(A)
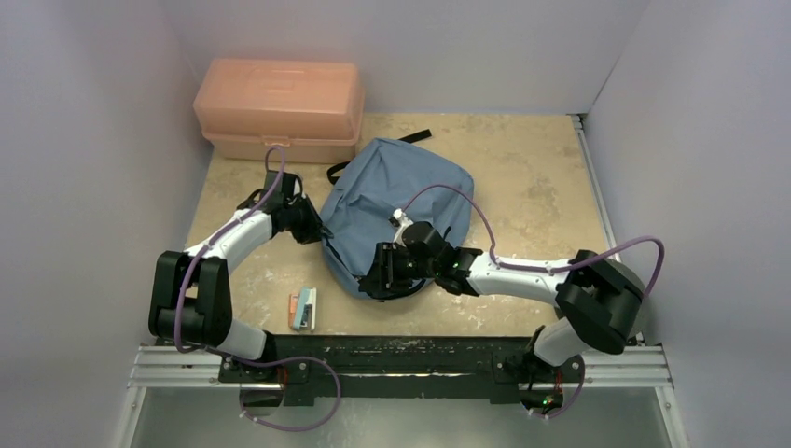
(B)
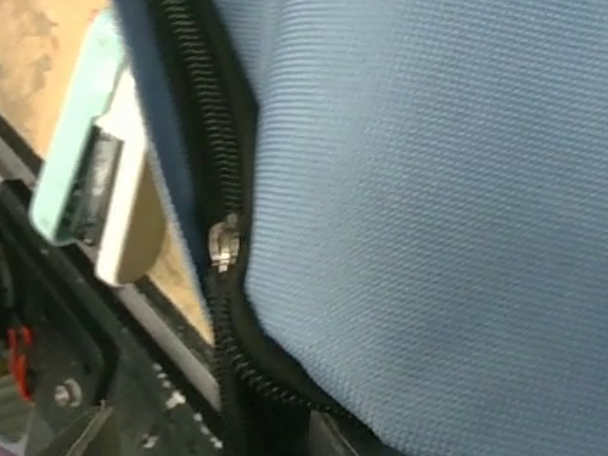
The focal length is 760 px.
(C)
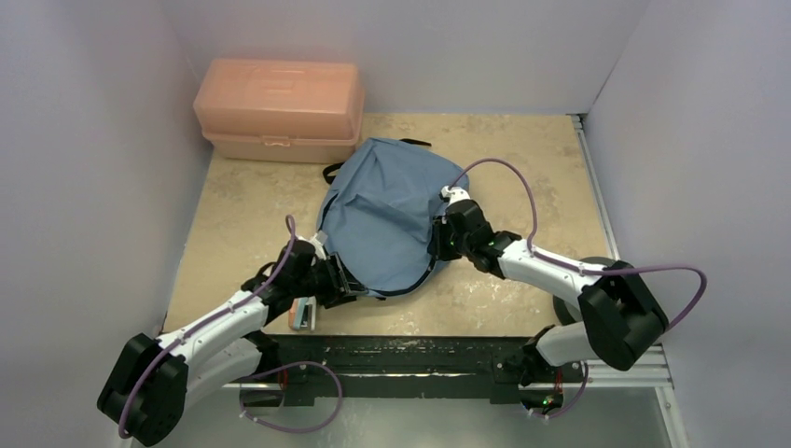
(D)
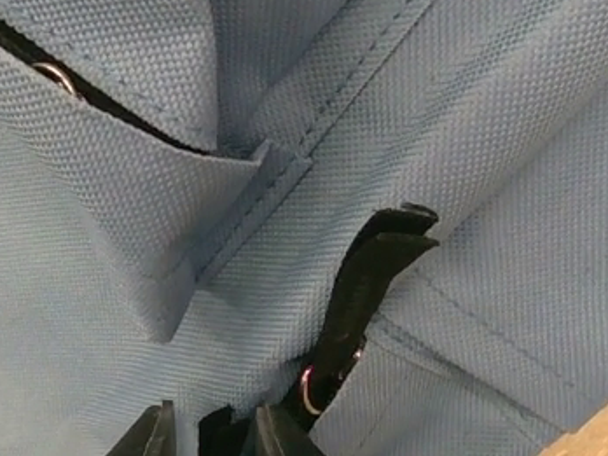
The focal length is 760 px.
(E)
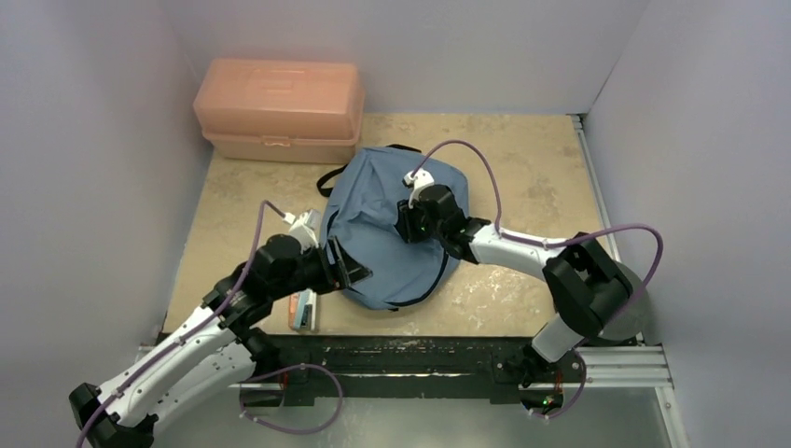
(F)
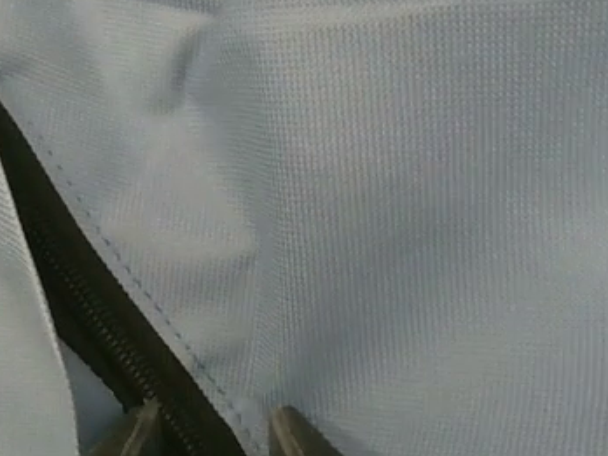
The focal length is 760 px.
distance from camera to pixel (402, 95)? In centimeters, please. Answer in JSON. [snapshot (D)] {"answer_cm": 12.8}
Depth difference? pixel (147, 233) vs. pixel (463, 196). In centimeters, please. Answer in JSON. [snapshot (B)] {"answer_cm": 15.6}
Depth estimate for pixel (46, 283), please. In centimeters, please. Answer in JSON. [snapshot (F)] {"answer_cm": 16.1}
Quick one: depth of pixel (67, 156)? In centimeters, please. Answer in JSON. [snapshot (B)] {"answer_cm": 28.5}
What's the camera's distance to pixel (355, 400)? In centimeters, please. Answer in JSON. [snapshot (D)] {"answer_cm": 15.1}
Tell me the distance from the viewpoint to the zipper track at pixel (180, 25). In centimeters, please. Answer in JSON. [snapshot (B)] {"answer_cm": 15.5}
